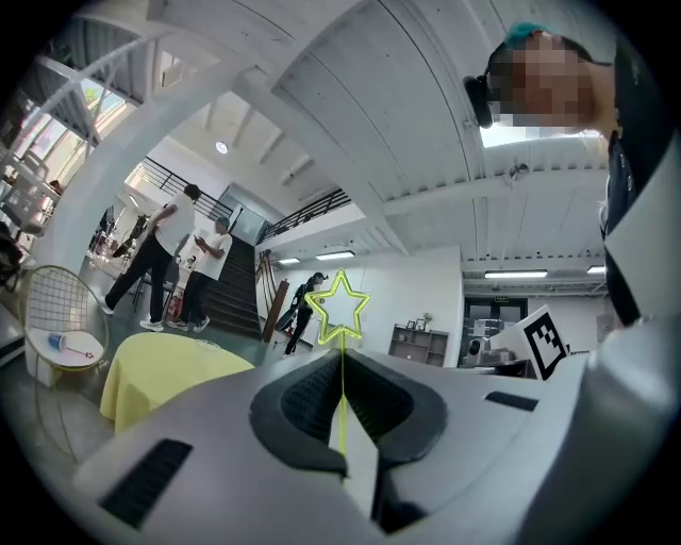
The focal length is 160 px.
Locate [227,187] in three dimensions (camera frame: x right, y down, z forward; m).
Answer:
(-4.538, -3.373, 5.219)

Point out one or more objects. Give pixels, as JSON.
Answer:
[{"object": "star stick", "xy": [342, 367]}]

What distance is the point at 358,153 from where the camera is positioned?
5.059 feet

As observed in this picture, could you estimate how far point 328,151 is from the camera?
146.6 centimetres

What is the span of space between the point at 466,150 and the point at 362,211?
1421mm

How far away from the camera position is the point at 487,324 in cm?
332.5

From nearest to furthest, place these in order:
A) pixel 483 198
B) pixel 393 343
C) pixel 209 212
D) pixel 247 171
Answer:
1. pixel 483 198
2. pixel 393 343
3. pixel 209 212
4. pixel 247 171

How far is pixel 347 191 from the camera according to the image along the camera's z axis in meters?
1.84

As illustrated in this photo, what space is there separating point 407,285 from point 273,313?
2.47 meters

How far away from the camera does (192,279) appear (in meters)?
1.95

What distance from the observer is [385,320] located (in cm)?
264.3

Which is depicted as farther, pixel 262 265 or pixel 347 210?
pixel 262 265

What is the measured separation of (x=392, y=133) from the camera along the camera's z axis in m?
1.23

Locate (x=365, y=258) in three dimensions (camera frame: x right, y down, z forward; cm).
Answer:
(55.7, -31.3, 357.5)

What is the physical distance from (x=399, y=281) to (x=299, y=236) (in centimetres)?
227.9

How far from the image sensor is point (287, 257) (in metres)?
5.16

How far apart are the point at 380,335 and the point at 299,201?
7.21 metres

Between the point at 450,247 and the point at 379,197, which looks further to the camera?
the point at 450,247
